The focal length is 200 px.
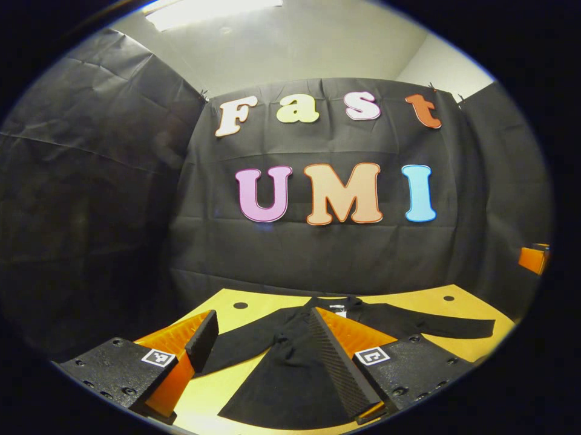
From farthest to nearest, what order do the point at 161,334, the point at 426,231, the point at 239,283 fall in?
1. the point at 239,283
2. the point at 426,231
3. the point at 161,334

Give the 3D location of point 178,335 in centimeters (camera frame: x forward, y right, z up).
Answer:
(8.0, -6.4, -8.2)

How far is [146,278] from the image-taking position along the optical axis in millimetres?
685

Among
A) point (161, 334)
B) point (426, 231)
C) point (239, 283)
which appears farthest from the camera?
point (239, 283)

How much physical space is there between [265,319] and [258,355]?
15.8 centimetres

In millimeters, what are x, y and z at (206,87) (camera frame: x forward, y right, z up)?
(1062, -601, 1173)

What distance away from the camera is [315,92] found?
0.909m

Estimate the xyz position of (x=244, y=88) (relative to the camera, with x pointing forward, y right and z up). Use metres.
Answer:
(1.032, -0.277, 1.035)

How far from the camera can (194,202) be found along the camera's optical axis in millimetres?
969

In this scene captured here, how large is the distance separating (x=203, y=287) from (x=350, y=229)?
830 millimetres

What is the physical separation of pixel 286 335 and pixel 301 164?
794 mm

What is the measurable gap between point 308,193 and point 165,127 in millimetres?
847

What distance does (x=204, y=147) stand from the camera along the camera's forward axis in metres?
1.036

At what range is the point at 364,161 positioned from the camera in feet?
2.697

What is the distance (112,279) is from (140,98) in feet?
2.968

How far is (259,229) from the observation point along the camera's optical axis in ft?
2.955

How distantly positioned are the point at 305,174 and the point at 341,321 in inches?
32.51

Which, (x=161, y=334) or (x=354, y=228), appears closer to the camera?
(x=161, y=334)

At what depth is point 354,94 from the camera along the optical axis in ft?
2.827

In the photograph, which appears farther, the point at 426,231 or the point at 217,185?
the point at 217,185

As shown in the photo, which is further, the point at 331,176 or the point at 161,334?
the point at 331,176

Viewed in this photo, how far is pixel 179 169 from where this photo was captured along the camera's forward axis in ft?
3.097

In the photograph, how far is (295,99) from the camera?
930 millimetres
